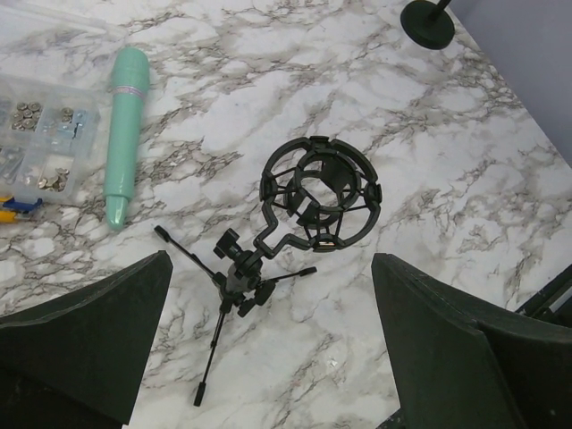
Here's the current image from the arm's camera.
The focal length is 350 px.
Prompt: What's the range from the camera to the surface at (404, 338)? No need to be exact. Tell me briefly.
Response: About 11 cm from the camera.

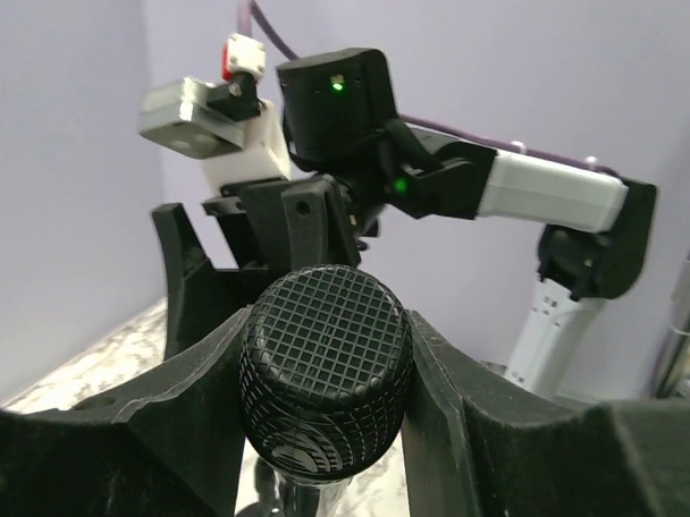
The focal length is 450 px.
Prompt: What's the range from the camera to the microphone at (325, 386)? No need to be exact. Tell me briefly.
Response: About 9 cm from the camera.

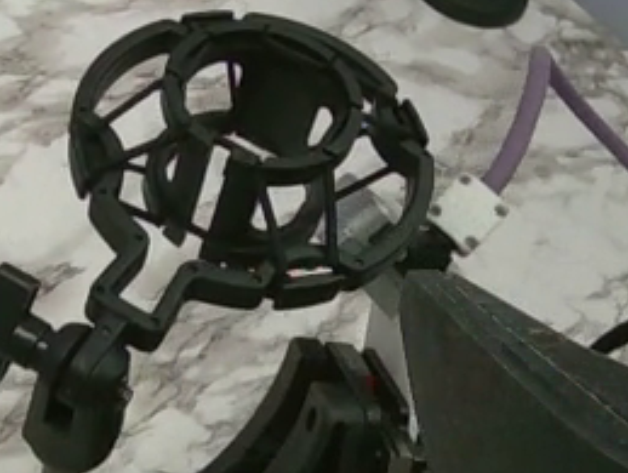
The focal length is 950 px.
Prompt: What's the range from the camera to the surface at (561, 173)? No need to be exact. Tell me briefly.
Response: About 75 cm from the camera.

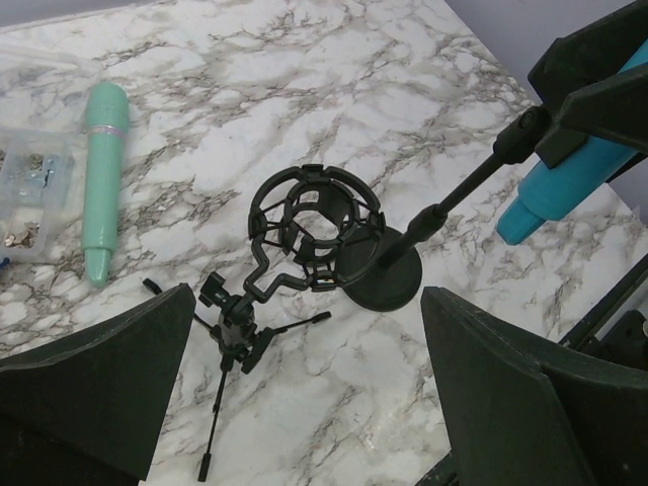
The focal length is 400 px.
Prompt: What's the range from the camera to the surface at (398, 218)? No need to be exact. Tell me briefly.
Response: About 53 cm from the camera.

